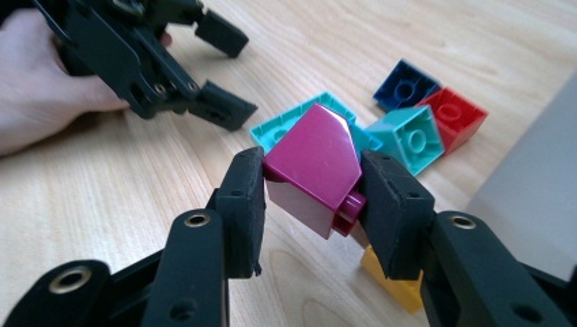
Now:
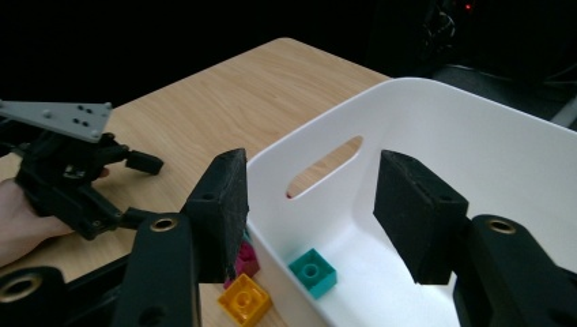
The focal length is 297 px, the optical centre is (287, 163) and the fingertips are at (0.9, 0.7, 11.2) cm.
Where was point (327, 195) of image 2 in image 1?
out of view
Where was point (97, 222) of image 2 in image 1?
[160, 88]
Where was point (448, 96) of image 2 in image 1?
out of view
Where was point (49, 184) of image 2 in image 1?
[87, 4]
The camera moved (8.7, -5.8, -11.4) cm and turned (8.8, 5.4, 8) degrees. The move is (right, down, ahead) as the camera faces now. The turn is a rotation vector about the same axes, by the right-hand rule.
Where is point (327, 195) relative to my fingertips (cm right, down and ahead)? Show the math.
Match in image 1: out of view, so can't triangulate
Estimated depth ≈ 25.6 cm
Right of the camera = (x - centre x) · depth / focal length = (327 - 287) · 25.6 / 297 = 3.4 cm
Down from the camera = (y - centre y) · depth / focal length = (195 - 163) · 25.6 / 297 = 2.8 cm
From the fingertips = (right, down, depth) - fingertips = (3.4, 2.8, 25.6) - (0.9, 0.7, 11.2) = (2.5, 2.1, 14.4) cm
Between the fingers? no
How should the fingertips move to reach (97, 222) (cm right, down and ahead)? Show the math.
Match in image 1: (160, 88)
Lens distortion: small
Without the rotation = (160, 88) rotated by (-8.8, -5.4, -8) degrees = (122, 153)
Parallax in y = 153 - 222 = -69 px
Pixels from centre = 153 - 163 = -10 px
Depth = (focal length · move down - pixels from centre · move ahead) / parallax = (297 · (-5.8) - (-10) · (-11.4)) / (-69) = (-1722.6 - 114) / (-69) = -1836.6 / (-69) = 26.6 cm
Right of the camera ≈ -17.3 cm
Down from the camera ≈ 5.4 cm
From the fingertips = (right, down, depth) - fingertips = (-17.3, 5.4, 26.6) - (0.9, 0.7, 11.2) = (-18.2, 4.7, 15.4) cm
Between the fingers? no
